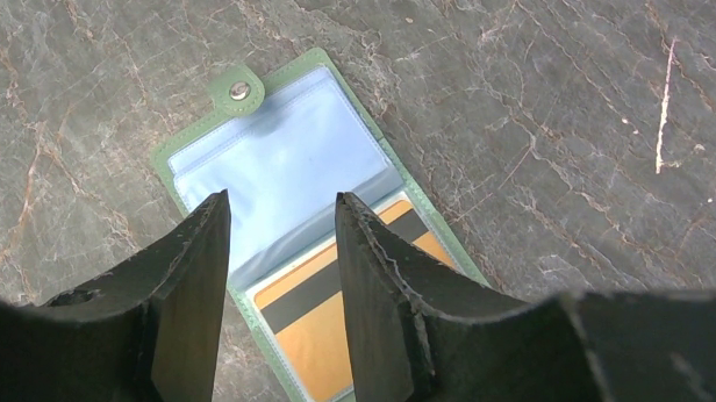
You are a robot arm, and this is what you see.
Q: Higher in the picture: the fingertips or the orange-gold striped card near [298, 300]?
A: In the picture, the fingertips appear higher than the orange-gold striped card near [298, 300].
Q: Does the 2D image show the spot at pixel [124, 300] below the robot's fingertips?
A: Yes.
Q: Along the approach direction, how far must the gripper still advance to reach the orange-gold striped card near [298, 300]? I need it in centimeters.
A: Something like 0.9 centimeters.
